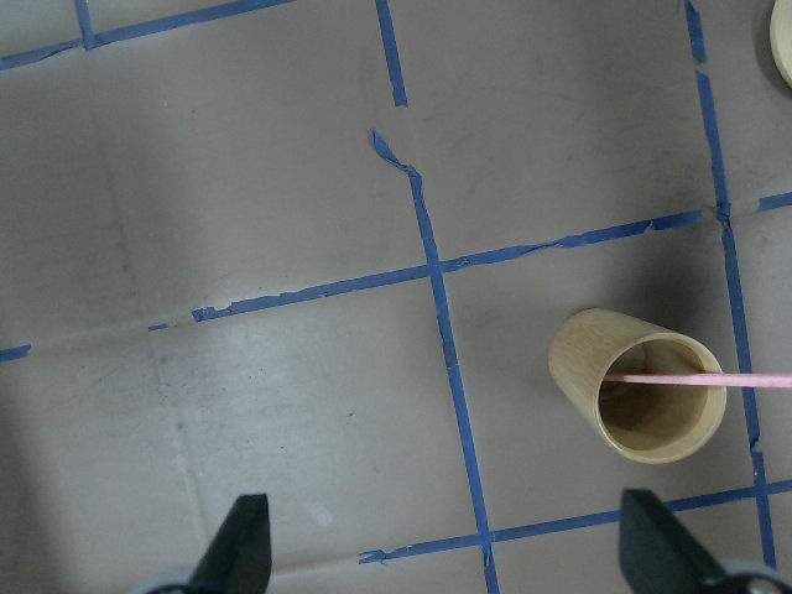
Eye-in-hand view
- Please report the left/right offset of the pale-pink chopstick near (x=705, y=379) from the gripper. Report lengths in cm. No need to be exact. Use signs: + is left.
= -18
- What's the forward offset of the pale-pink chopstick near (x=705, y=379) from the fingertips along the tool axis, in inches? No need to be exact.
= 7
